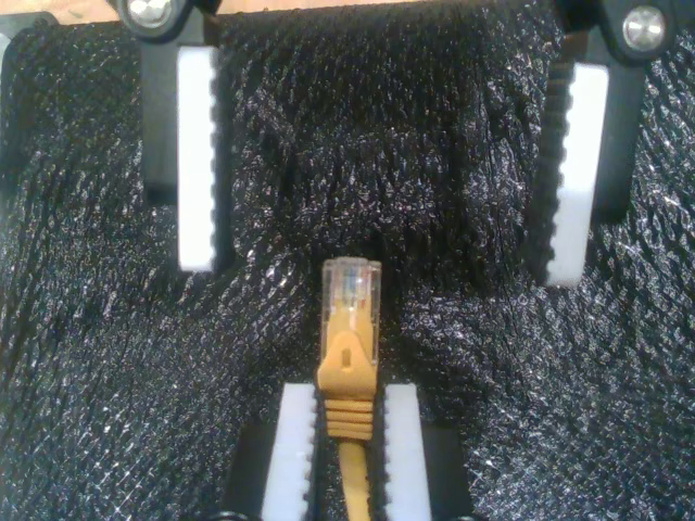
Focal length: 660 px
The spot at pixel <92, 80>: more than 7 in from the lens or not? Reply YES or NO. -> YES.
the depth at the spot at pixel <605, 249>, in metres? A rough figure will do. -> About 0.38 m.
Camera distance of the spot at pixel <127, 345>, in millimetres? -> It's roughly 397 mm from the lens.
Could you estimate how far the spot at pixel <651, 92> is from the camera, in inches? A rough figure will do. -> Looks like 15 in.
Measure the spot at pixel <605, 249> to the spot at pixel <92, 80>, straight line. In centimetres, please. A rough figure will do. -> My estimate is 33 cm.
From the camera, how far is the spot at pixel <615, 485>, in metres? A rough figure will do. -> I'd estimate 0.36 m.
